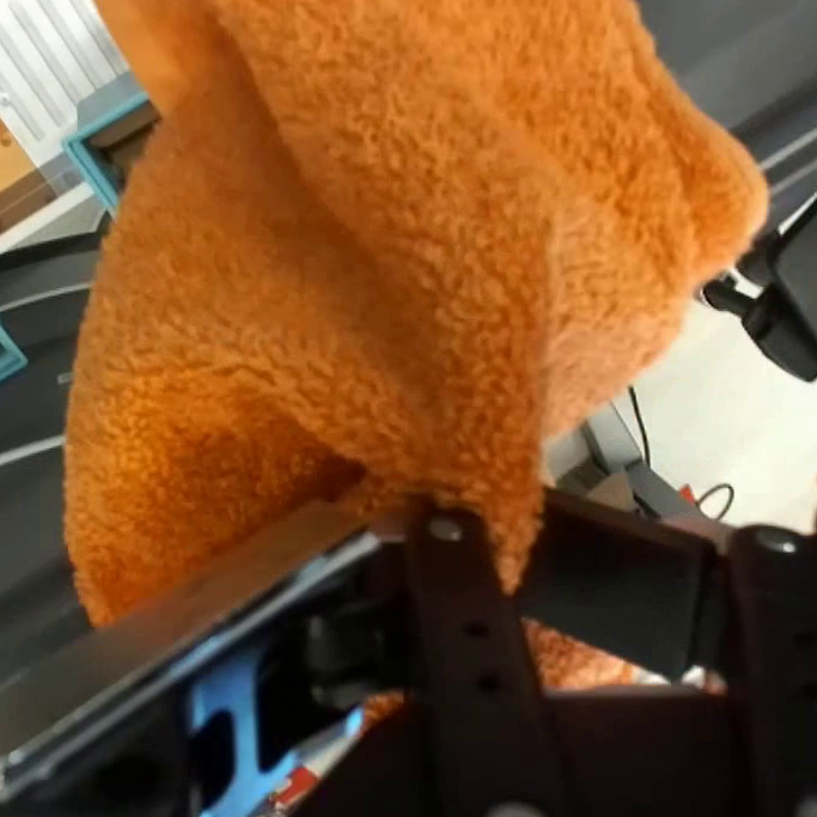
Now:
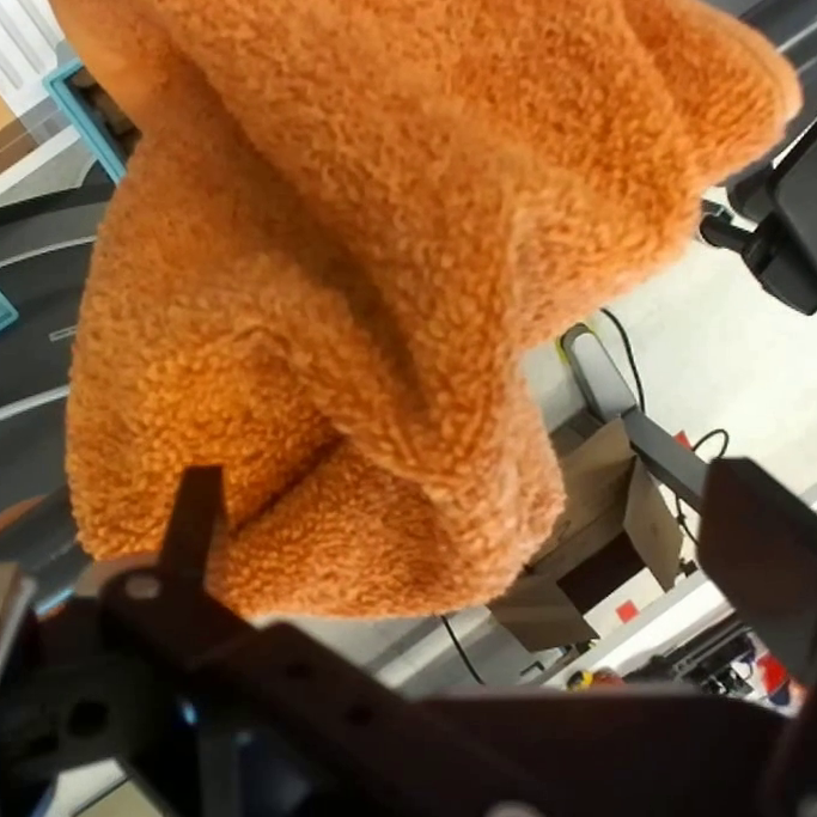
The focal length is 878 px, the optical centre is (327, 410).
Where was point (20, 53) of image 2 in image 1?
[43, 107]
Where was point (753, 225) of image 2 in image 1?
[756, 291]
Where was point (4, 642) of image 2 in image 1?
on the gripper
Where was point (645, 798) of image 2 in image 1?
on the gripper
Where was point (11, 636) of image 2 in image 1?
on the gripper
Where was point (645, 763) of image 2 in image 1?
on the gripper
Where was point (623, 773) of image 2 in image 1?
on the gripper
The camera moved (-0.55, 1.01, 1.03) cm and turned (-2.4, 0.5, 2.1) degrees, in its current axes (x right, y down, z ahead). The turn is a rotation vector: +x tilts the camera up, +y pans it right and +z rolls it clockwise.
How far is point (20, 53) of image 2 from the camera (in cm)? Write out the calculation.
Same point in image 1: (43, 107)
Lens distortion: small
Without the rotation = (43, 107) rotated by (2.4, -0.5, -2.1) degrees = (18, 75)
Shift in y = 75 - 53 = 22 px
Pixels from centre = 75 - 410 = -335 px
Depth = (focal length * move down - pixels from centre * move ahead) / shift = (878 * 1.01 - (-335) * 1.03) / 22 = (886.78 - (-345.05)) / 22 = 1231.83 / 22 = 56.0 cm
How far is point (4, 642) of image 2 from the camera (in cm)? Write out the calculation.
Same point in image 1: it moves with the camera, so can't triangulate
Depth by eye ≈ 9.9 cm
